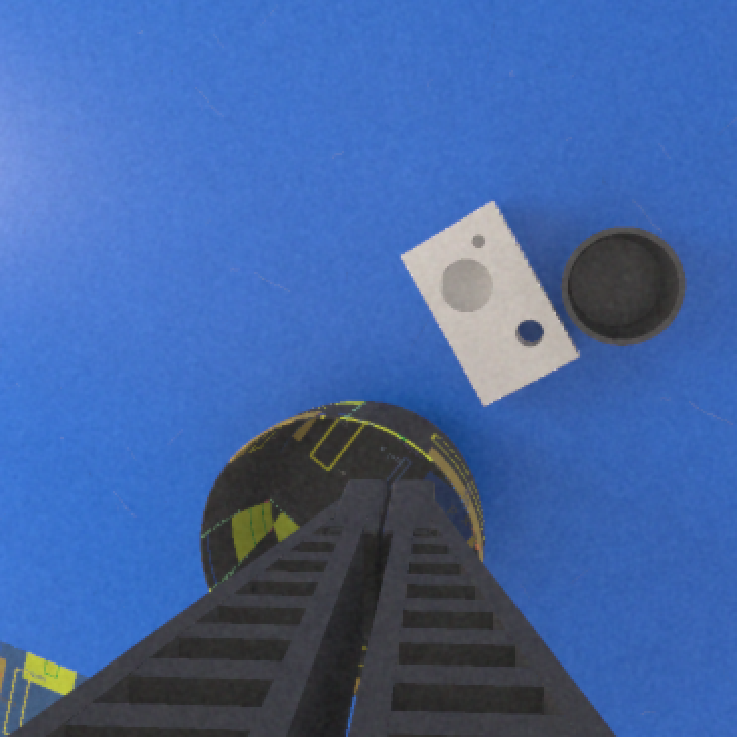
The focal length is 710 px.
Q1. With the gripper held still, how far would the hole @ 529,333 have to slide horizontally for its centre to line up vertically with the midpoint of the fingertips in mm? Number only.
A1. 17

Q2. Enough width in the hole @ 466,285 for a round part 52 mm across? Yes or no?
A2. no

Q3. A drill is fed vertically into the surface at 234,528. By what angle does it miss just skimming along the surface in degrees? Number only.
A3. 5

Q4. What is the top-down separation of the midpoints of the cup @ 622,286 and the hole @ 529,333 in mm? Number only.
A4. 62

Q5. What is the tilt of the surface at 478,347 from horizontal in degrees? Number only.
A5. 0

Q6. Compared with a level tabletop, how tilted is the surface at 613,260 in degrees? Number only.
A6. 0

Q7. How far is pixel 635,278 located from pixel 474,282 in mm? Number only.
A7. 104

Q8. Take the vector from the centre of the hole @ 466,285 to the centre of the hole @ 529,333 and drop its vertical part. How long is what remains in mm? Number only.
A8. 51

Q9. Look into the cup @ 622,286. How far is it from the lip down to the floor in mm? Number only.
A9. 49

